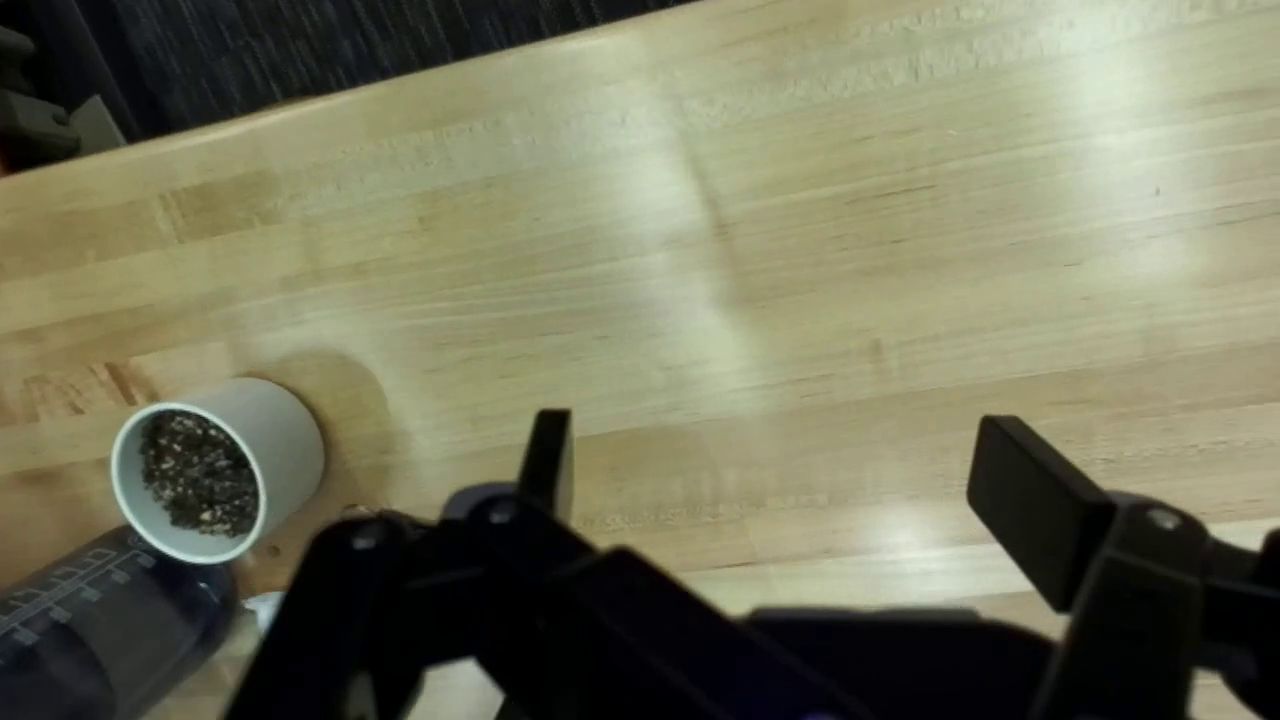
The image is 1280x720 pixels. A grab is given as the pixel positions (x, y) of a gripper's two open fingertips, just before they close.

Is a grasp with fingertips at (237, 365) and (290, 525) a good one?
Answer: Yes

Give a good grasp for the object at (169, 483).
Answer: [[202, 377], [295, 523]]

